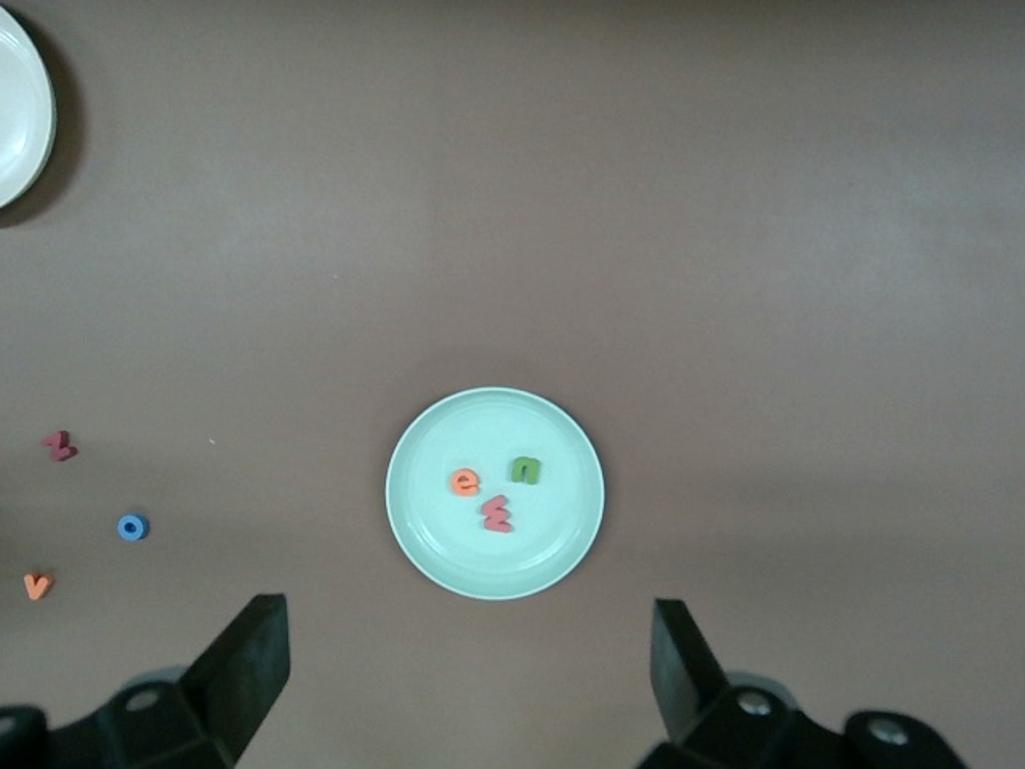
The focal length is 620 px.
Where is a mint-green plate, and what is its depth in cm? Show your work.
Pixel: (482, 428)
Edges: (386, 493), (602, 493)
Size in pixels = 602 - 386 = 216 px
Real size ≈ 19.6 cm
Depth = focal length × real size / size in pixels = 620 × 19.6 / 216 = 56.3 cm
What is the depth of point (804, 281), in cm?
55.9
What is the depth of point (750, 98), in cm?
54.3
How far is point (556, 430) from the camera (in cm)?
56.6
